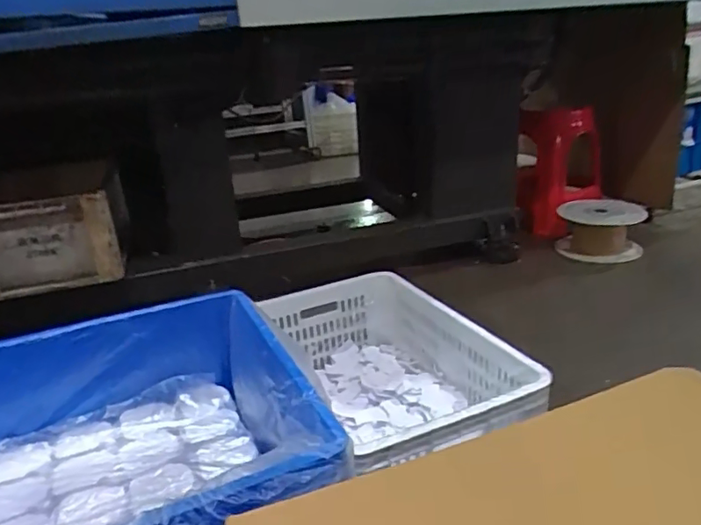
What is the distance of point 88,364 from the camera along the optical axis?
1.032m

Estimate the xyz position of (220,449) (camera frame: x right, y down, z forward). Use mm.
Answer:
(-212, 306, 917)

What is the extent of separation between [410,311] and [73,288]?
3.508 ft

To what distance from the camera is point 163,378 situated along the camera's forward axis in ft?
3.524

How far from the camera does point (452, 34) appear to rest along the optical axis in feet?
3.844

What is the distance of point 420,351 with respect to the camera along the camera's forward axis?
1.164 m

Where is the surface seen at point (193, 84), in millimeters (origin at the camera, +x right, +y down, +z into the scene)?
(-358, -406, 1282)

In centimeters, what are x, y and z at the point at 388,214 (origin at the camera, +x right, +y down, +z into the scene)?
(16.8, -21.0, 246.3)

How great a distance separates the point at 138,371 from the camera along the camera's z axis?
105.8 centimetres

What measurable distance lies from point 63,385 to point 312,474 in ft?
2.086

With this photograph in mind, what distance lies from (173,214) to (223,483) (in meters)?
1.884

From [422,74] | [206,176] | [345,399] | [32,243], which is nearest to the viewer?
[345,399]

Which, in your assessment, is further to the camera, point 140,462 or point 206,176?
point 206,176

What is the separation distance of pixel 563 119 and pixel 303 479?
154.2cm

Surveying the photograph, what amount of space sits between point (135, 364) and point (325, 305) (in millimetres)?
405

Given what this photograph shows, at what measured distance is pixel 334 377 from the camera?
1.218 m

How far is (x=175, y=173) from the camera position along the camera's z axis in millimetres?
2221

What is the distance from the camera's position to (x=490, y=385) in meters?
0.953

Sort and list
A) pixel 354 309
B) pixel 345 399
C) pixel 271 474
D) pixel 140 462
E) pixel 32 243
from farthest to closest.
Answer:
pixel 32 243 → pixel 354 309 → pixel 345 399 → pixel 140 462 → pixel 271 474

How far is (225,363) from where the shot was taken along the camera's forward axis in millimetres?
1083

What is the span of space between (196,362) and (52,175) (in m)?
0.960

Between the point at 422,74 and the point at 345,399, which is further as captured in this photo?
the point at 422,74

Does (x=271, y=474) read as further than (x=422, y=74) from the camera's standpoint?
No
